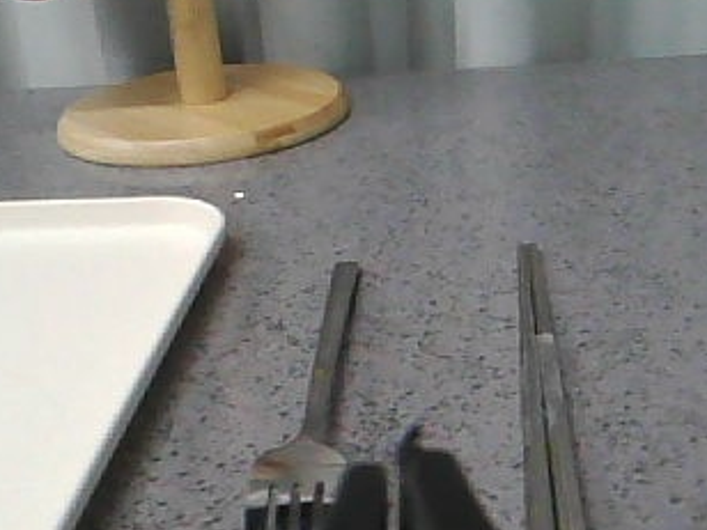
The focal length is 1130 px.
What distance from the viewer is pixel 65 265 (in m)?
0.427

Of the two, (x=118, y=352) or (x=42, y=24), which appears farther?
(x=42, y=24)

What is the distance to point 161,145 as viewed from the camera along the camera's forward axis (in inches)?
20.77

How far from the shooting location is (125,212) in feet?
1.478

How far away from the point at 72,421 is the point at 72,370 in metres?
0.030

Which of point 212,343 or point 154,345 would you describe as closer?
point 154,345

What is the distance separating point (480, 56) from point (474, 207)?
222 millimetres

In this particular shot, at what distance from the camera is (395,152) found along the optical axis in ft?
1.715

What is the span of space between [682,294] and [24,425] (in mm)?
210

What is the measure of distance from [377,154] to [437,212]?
0.256 ft

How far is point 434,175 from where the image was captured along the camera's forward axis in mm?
491

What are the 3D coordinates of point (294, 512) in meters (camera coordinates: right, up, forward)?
(-0.013, -0.056, 0.256)

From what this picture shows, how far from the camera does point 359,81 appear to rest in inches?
25.08

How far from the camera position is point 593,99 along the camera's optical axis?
22.66 inches

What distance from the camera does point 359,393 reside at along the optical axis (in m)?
0.331

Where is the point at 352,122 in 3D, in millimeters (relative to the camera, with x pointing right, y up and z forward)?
(-1, 72, 570)

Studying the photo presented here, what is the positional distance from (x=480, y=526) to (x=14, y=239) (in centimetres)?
38.6

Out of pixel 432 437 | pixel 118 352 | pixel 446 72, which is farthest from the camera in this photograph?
pixel 446 72

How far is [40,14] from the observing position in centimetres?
68.0

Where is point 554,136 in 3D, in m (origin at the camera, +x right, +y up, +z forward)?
(0.094, 0.060, 0.527)

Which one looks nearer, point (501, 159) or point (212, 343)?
point (212, 343)

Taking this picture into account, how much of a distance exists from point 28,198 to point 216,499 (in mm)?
257

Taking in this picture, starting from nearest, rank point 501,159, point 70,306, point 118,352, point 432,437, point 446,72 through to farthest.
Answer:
1. point 432,437
2. point 118,352
3. point 70,306
4. point 501,159
5. point 446,72
